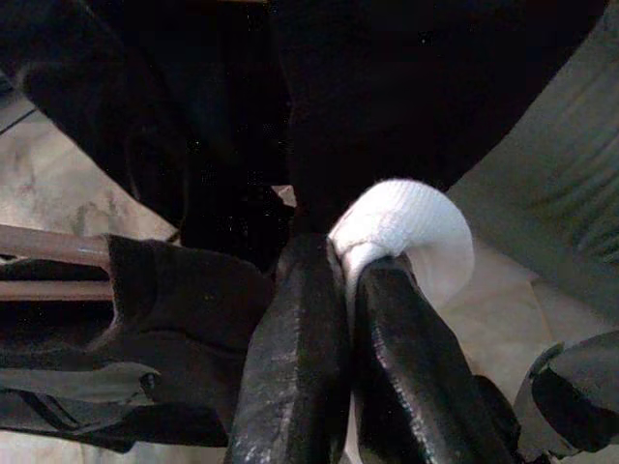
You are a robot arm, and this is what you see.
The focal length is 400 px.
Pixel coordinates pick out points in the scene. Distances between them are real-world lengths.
Say how far point (290, 298) is from point (269, 349). Answer in a sentence. The estimated distance from point (269, 349) to point (290, 298) is 0.9cm.
Please report the distance between the lens and point (295, 248). Answer in a sentence. Along the camera's viewing axis, point (295, 248) is 7.8cm out.
Point (269, 349) or point (553, 337), farther from camera? Answer in a sentence. In this photo, of point (269, 349) and point (553, 337), the more distant one is point (553, 337).
Range to point (309, 311)? Answer in a sentence. The z-distance from the camera to point (309, 311) is 6.4cm.
Does point (290, 298) lie farther from the camera than point (477, 365)? (yes/no) No
What's the camera depth reading for point (553, 136)? Answer in a sentence. Seen from the camera, point (553, 136) lies at a depth of 45.7cm.
